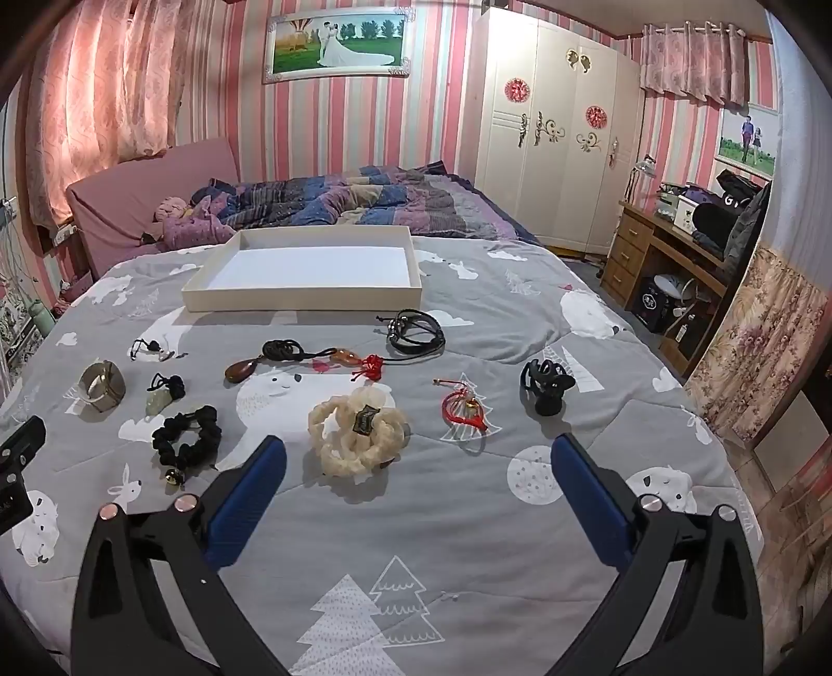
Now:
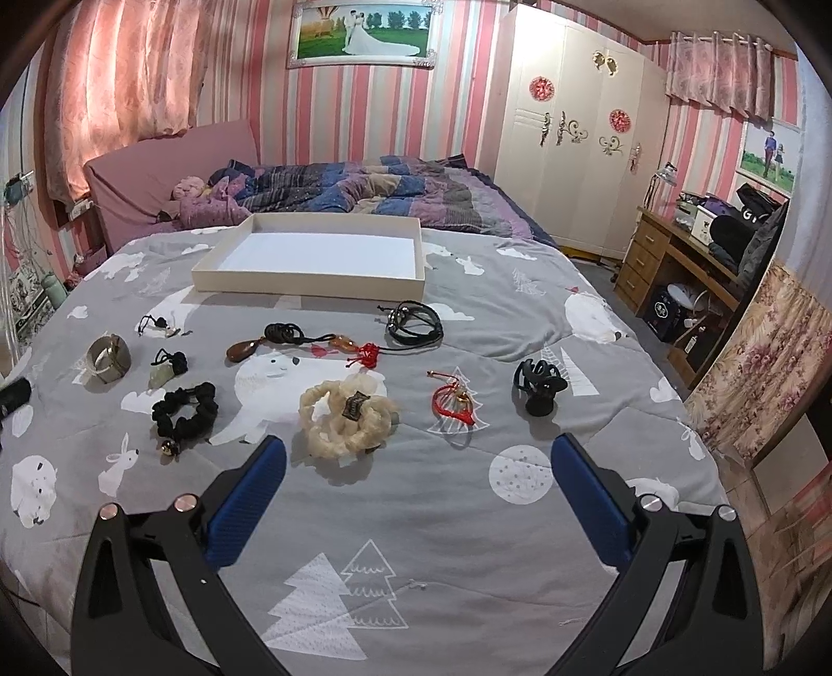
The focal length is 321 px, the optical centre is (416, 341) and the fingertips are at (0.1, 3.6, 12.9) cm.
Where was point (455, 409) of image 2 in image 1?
[466, 415]
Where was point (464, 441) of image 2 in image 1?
[478, 446]
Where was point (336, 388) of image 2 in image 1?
[344, 403]
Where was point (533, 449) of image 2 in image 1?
[547, 448]
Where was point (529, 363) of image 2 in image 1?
[534, 363]
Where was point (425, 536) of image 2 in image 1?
[451, 546]
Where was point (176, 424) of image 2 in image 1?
[179, 451]
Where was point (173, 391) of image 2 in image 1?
[172, 417]
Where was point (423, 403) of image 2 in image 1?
[432, 412]
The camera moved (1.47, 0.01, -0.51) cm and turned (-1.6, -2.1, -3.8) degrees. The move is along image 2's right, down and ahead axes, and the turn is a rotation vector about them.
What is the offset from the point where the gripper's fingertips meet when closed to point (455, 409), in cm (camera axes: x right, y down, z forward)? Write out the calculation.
In image 1: (466, 415)
Lens distortion: small
Without the rotation = (466, 415) rotated by (1.6, 2.1, 3.8) degrees = (473, 410)
Shift in x = 473 − 455 = 18 px
Pixels from centre = 473 − 416 = 57 px
Depth = (focal length × move right − pixels from centre × move ahead) ÷ shift = (321 × 1.47 − 57 × (-0.51)) ÷ 18 = (471.87 − (-29.07)) ÷ 18 = 500.94 ÷ 18 = 27.8 cm
Right of the camera = (x − centre x) × depth ÷ focal length = (455 − 416) × 27.8 ÷ 321 = 3.4 cm
Down from the camera = (y − centre y) × depth ÷ focal length = (409 − 341) × 27.8 ÷ 321 = 5.9 cm
From the fingertips = (right, down, depth) − fingertips = (3.4, 5.9, 27.8) − (0.1, 3.6, 12.9) = (3.3, 2.3, 14.9) cm
Between the fingers? no
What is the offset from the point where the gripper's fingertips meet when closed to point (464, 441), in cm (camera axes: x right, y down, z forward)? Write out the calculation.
In image 1: (478, 446)
Lens distortion: small
Without the rotation = (478, 446) rotated by (1.6, 2.1, 3.8) degrees = (483, 441)
Shift in x = 483 − 464 = 19 px
Pixels from centre = 483 − 416 = 67 px
Depth = (focal length × move right − pixels from centre × move ahead) ÷ shift = (321 × 1.47 − 67 × (-0.51)) ÷ 19 = (471.87 − (-34.17)) ÷ 19 = 506.04 ÷ 19 = 26.6 cm
Right of the camera ≈ 4.1 cm
Down from the camera ≈ 8.6 cm
From the fingertips = (right, down, depth) − fingertips = (4.1, 8.6, 26.6) − (0.1, 3.6, 12.9) = (4.0, 5.0, 13.7) cm
Between the fingers? no
